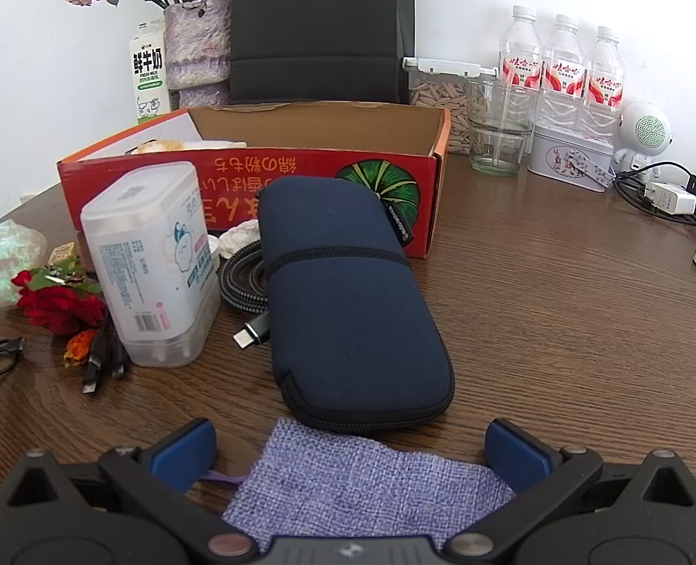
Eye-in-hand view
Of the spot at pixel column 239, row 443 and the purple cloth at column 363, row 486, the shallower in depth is the purple cloth at column 363, row 486.
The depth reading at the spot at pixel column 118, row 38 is 67 cm.
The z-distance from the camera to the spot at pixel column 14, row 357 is 19 cm.
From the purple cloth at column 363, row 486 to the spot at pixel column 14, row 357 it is 22 cm.
